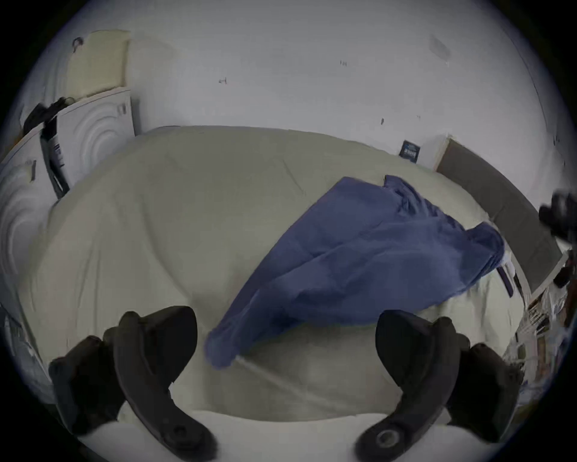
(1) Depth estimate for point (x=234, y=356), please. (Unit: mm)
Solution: 119 mm
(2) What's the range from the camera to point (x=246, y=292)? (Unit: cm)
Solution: 17 cm
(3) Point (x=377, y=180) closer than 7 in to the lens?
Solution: No
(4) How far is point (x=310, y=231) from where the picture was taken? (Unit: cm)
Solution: 24 cm
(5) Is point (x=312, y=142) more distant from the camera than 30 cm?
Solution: Yes
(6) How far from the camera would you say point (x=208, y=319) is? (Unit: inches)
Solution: 5 in
